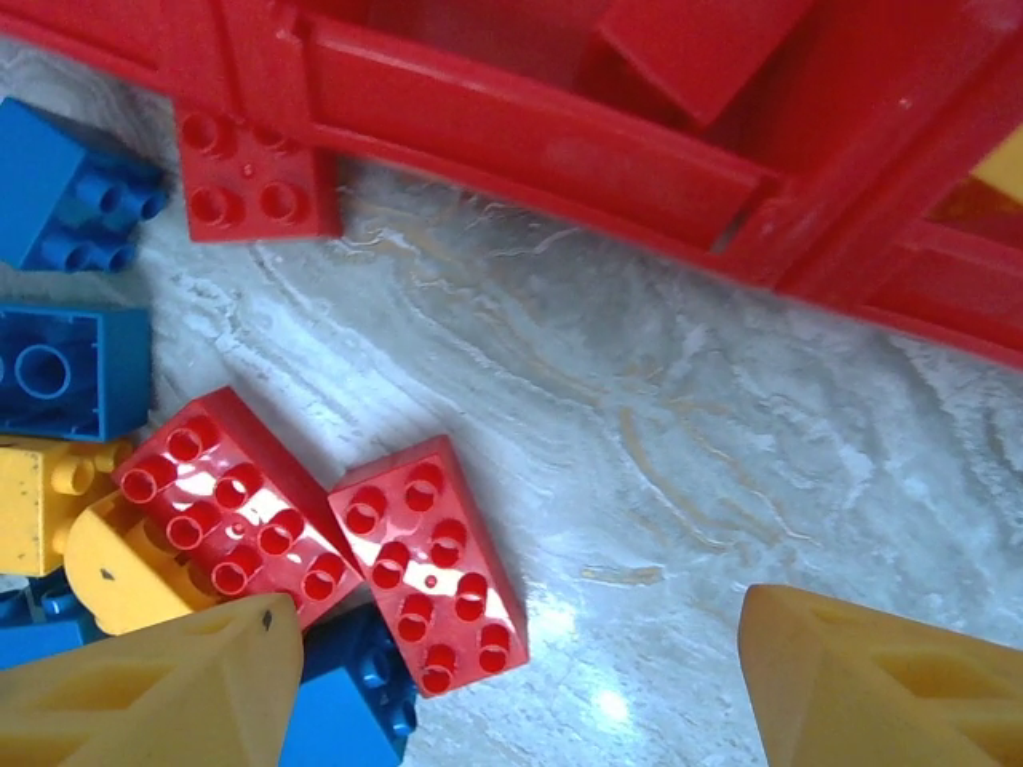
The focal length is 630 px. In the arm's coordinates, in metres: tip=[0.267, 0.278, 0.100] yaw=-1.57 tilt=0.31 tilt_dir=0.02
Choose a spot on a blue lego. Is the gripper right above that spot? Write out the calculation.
Blue lego: at (72, 363)
Going straight down, the gripper lands at: (520, 471)
Offset right in the image ≈ -0.108 m
Offset up in the image ≈ 0.034 m
Image right, in the arm's axes = (cos(yaw), sin(yaw)) = (cos(-1.57), sin(-1.57)) = (0.001, -1.000)
Image up, in the arm's axes = (-sin(yaw), cos(yaw)) = (1.000, 0.001)
Move = offset right * image right + offset up * image up = -0.108 * (0.001, -1.000) + 0.034 * (1.000, 0.001) = (0.034, 0.108) m
Target = tip + move = (0.267, 0.278) + (0.034, 0.108) = (0.301, 0.386) m
Distance to move = sqrt(0.034^2 + 0.108^2) = 0.113 m
Lined up (within 0.02 m)? 0.113 >= 0.02, so no
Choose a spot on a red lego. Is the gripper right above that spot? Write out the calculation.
Red lego: at (406, 512)
Going straight down, the gripper lands at: (520, 471)
Offset right in the image ≈ -0.029 m
Offset up in the image ≈ -0.005 m
Image right, in the arm's axes = (cos(yaw), sin(yaw)) = (cos(-1.57), sin(-1.57)) = (0.001, -1.000)
Image up, in the arm's axes = (-sin(yaw), cos(yaw)) = (1.000, 0.001)
Move = offset right * image right + offset up * image up = -0.029 * (0.001, -1.000) + (-0.005) * (1.000, 0.001) = (-0.005, 0.029) m
Target = tip + move = (0.267, 0.278) + (-0.005, 0.029) = (0.262, 0.307) m
Distance to move = sqrt((-0.005)^2 + 0.029^2) = 0.029 m
Lined up (within 0.02 m)? 0.029 >= 0.02, so no
